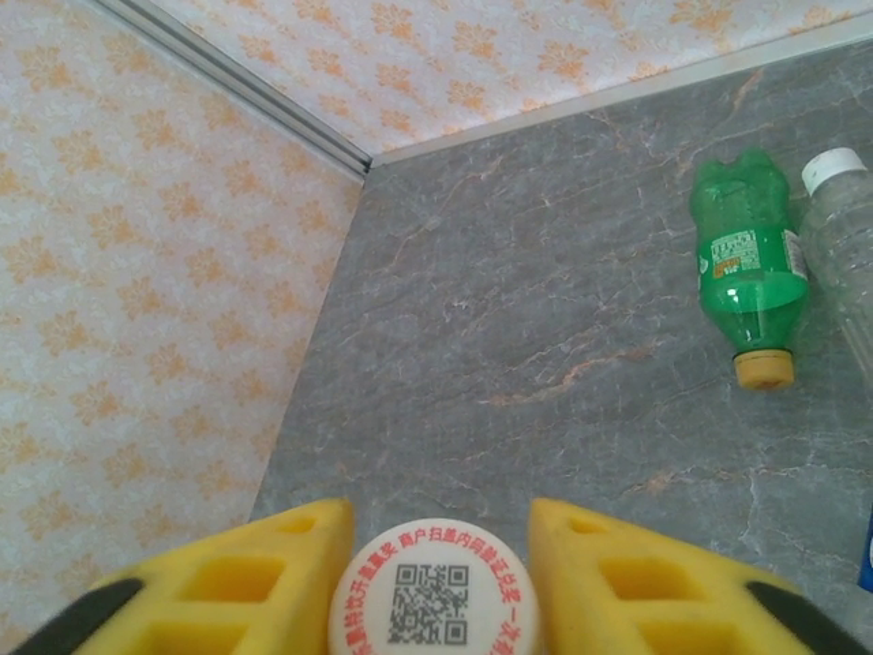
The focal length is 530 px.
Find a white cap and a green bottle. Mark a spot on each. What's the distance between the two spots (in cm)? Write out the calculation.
White cap: at (434, 587), depth: about 7.4 cm
Green bottle: at (750, 259), depth: about 32.3 cm
Offset in the image plane: about 20.4 cm
Depth offset = 32.3 - 7.4 = 24.9 cm
Distance = sqrt(offset in the image plane^2 + depth offset^2) = sqrt(20.4^2 + 24.9^2) = 32.2 cm
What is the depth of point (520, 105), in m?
0.640
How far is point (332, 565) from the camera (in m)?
0.075
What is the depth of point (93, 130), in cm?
64.8
